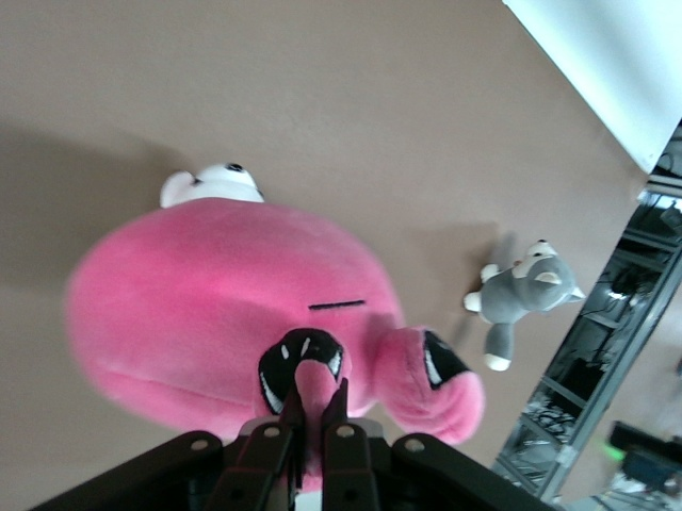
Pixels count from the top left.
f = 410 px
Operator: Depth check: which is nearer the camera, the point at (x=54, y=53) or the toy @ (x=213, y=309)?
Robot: toy @ (x=213, y=309)
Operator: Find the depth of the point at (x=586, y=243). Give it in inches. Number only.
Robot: 41.3
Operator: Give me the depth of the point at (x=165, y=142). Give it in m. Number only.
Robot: 0.466
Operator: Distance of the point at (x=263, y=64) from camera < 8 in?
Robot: No.
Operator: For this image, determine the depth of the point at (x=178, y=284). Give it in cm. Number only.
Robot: 18.4
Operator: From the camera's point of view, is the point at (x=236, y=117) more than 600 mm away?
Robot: No.
